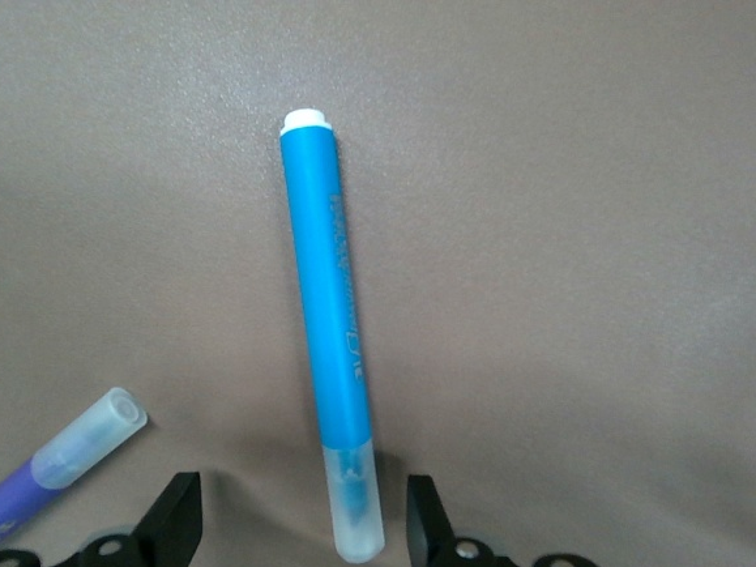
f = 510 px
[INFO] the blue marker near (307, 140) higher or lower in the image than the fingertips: higher
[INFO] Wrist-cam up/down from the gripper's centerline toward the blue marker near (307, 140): up
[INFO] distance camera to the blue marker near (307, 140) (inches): 5.5
